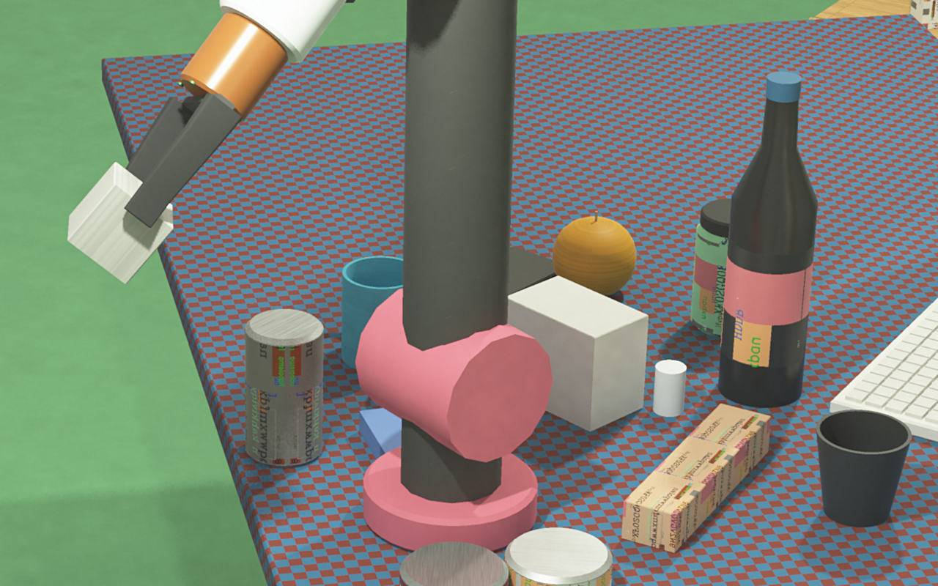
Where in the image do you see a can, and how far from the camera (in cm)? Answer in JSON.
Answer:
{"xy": [558, 559], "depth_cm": 229.6}

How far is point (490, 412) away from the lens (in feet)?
7.631

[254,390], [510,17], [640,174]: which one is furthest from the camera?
[640,174]

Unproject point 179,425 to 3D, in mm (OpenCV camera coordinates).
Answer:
(-405, 186, 4107)

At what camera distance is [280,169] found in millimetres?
3081

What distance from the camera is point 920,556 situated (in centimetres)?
238.6

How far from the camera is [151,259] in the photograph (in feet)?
15.111

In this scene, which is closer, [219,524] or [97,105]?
[219,524]

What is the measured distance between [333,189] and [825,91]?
632mm

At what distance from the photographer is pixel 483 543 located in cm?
236.0

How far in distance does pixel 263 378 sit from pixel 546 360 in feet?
0.849

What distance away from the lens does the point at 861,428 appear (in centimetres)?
245.6

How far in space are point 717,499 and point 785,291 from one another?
0.225 meters

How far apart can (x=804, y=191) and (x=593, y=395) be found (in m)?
0.256

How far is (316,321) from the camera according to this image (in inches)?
97.33

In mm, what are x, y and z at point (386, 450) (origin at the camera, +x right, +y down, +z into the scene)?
(-70, 134, 2482)

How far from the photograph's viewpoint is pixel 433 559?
229.1cm

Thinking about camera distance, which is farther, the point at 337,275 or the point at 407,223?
the point at 337,275
